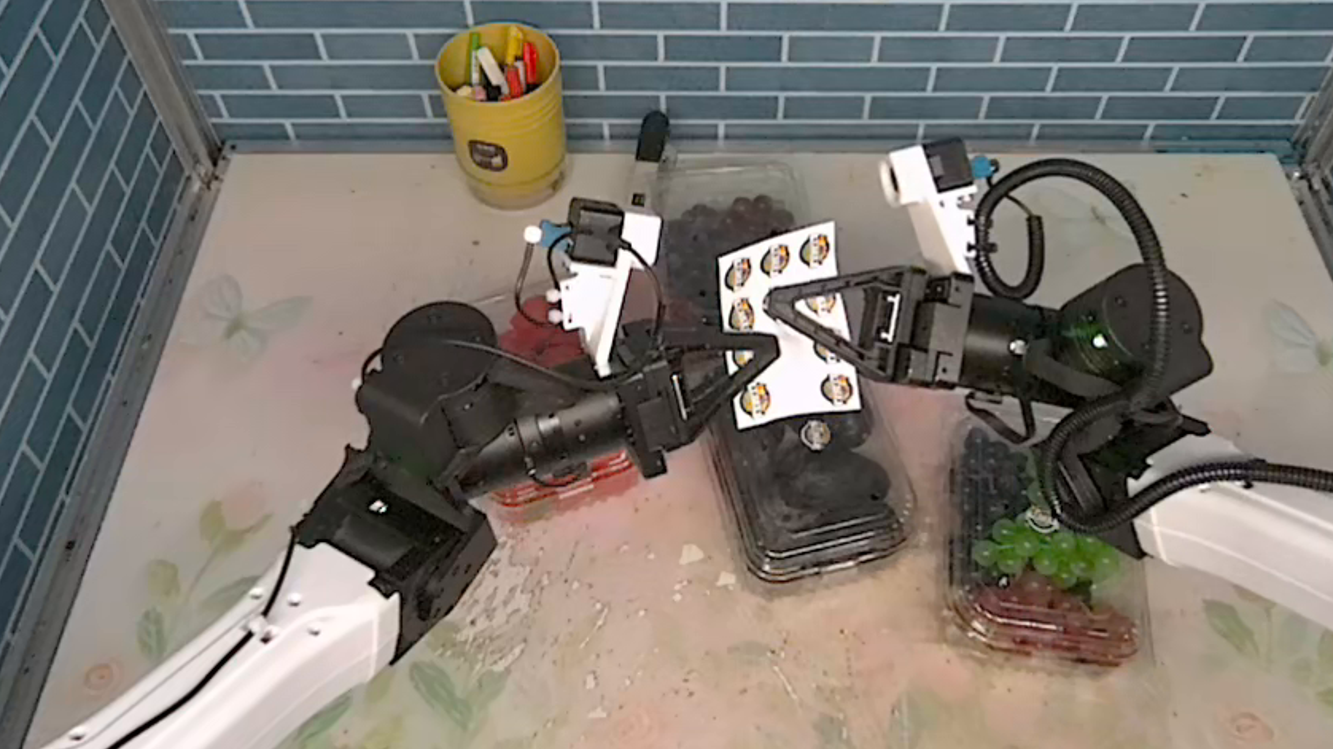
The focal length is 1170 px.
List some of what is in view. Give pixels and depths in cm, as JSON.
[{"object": "yellow pen cup", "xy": [501, 81], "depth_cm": 110.4}, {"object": "clear box of mixed grapes", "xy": [1017, 581], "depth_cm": 87.7}]
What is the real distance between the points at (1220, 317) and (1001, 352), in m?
0.542
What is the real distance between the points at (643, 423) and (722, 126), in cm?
68.4
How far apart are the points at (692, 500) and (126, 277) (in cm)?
60.1
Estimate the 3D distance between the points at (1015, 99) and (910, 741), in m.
0.665
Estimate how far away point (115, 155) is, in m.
1.113
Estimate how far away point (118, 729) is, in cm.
46.3
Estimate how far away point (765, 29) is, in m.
1.159
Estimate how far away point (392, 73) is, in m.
1.195
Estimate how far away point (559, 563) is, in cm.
94.2
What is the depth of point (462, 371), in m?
0.562
